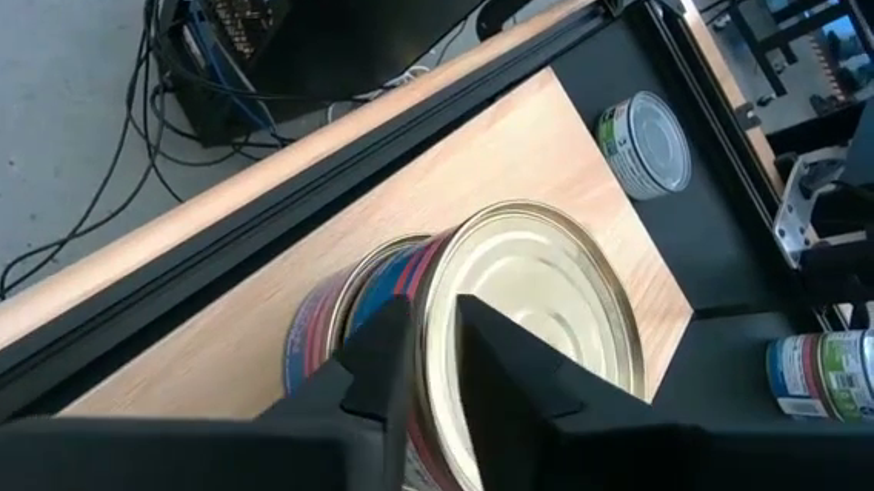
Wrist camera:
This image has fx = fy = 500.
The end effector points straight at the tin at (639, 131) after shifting 7 inches right and 0 inches up.
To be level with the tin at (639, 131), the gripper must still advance 12 inches.
